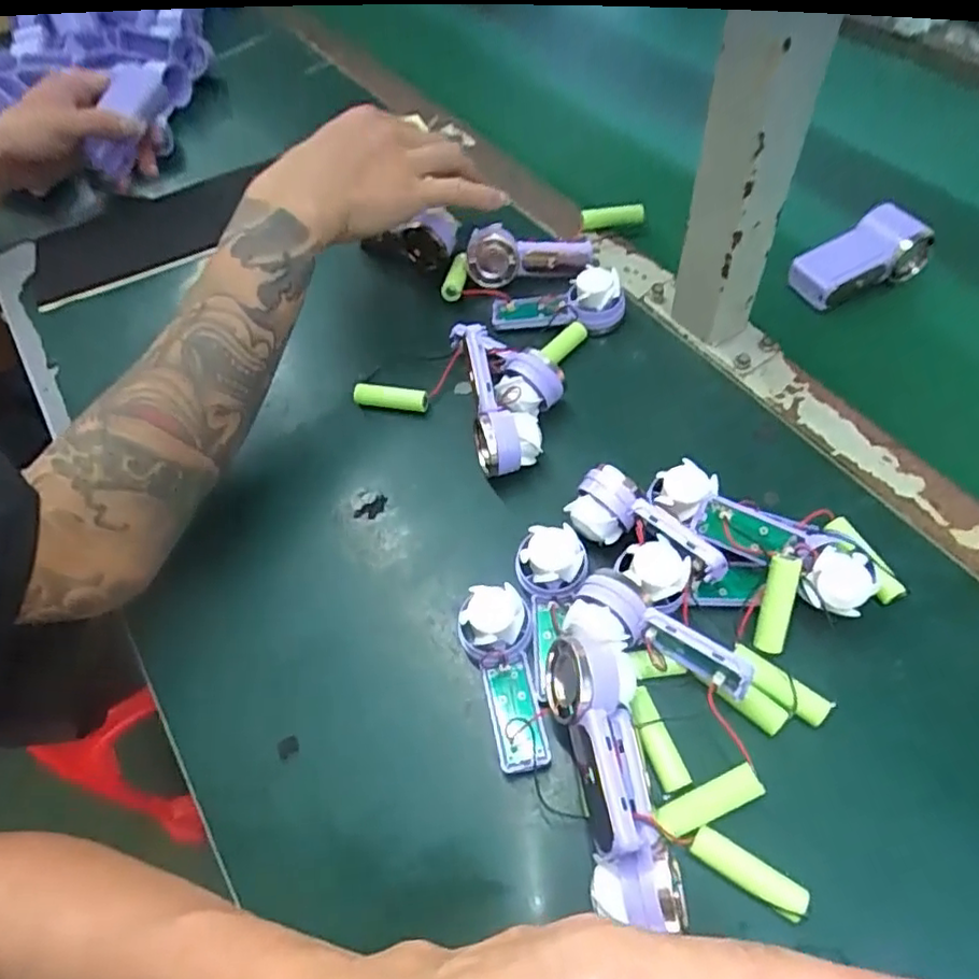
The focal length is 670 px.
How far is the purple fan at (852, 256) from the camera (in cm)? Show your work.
Endpoints: (803, 300), (924, 223)
Actual size ≈ 10.2 cm
Apparent size = sqrt((924 - 803)^2 + (300 - 223)^2) = 143 px
Depth = focal length * actual size / apparent size = 670 * 10.2 / 143 = 47.8 cm
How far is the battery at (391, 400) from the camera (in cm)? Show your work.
Endpoints: (352, 393), (428, 402)
Actual size ≈ 5.3 cm
Apparent size = sqrt((428 - 352)^2 + (402 - 393)^2) = 77 px
Depth = focal length * actual size / apparent size = 670 * 5.3 / 77 = 46.1 cm
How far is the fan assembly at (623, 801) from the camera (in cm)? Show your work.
Endpoints: (580, 634), (644, 929)
Actual size ≈ 13.7 cm
Apparent size = sqrt((644 - 580)^2 + (929 - 634)^2) = 302 px
Depth = focal length * actual size / apparent size = 670 * 13.7 / 302 = 30.4 cm
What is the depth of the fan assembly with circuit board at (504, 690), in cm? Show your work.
Endpoints: (488, 585), (516, 775)
Actual size ≈ 9.8 cm
Apparent size = sqrt((516 - 488)^2 + (775 - 585)^2) = 192 px
Depth = focal length * actual size / apparent size = 670 * 9.8 / 192 = 34.2 cm
